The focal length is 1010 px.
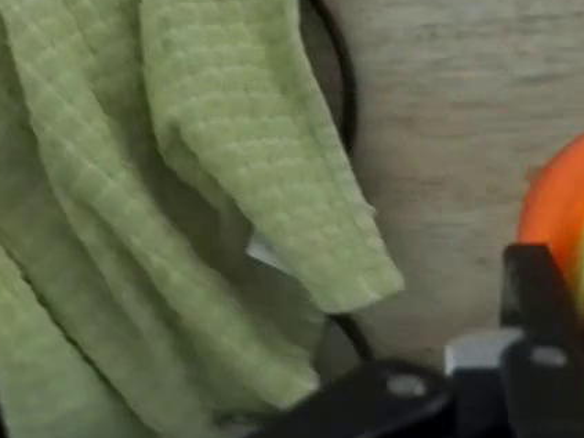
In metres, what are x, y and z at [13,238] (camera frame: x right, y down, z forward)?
(-0.105, 0.007, 0.396)

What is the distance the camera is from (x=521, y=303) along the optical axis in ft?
0.475

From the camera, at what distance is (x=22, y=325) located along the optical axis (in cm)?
38.5

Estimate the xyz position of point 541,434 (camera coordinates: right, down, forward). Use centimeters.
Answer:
(2.6, 2.2, 10.2)

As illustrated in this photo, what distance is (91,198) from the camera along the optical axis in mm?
378

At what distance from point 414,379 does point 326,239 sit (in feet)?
0.825

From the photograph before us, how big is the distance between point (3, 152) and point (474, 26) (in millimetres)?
183

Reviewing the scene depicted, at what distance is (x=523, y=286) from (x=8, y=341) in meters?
0.268

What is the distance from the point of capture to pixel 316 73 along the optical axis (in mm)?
408

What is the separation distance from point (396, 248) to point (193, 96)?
0.327 ft

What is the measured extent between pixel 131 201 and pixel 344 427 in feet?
0.910

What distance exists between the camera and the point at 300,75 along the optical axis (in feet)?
1.277

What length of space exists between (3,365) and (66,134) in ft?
0.282

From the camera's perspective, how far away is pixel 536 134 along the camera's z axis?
37.5 centimetres

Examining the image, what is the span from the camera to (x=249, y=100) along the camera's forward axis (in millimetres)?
381

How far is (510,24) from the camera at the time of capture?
1.233 feet

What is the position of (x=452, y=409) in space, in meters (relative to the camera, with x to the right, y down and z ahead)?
(0.019, 0.023, 0.120)

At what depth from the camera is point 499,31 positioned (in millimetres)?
378
